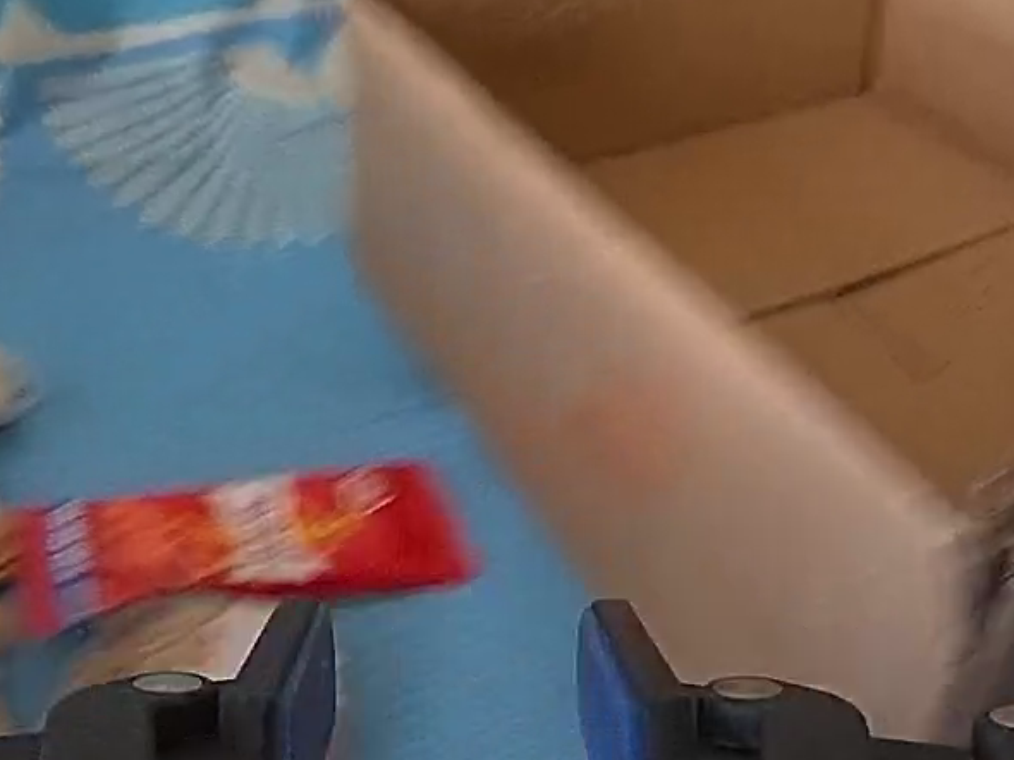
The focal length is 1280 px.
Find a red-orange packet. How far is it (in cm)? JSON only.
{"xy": [344, 533], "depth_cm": 41.4}
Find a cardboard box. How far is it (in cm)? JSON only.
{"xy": [745, 222], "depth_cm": 52.6}
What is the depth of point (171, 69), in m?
0.636
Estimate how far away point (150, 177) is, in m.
0.607
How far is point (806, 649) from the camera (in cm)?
28.9
